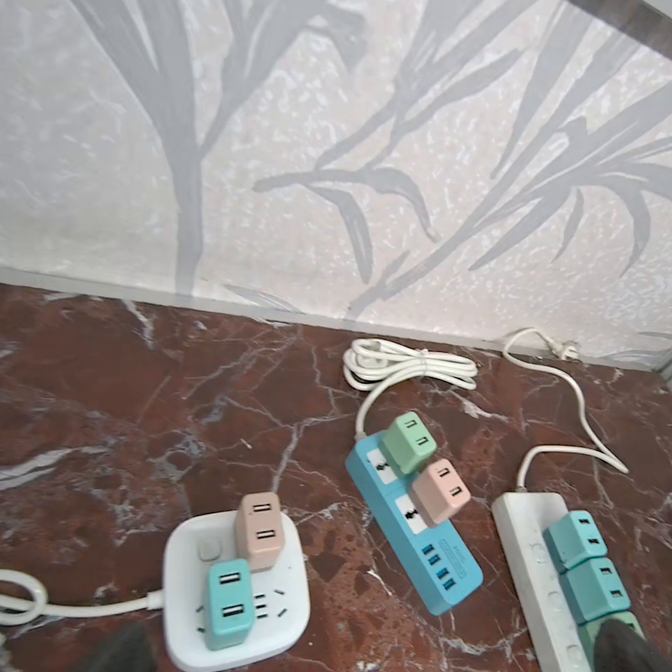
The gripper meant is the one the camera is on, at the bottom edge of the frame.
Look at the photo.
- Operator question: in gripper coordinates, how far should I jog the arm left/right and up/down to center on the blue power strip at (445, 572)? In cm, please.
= right by 6.6 / down by 22.1
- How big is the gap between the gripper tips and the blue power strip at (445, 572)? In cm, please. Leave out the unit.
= 32.1
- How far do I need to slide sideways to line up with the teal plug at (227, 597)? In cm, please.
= left by 8.8
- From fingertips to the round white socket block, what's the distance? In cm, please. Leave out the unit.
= 26.3
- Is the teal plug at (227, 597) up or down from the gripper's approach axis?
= down
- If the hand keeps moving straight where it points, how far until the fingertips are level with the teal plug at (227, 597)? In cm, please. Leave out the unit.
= 13.3
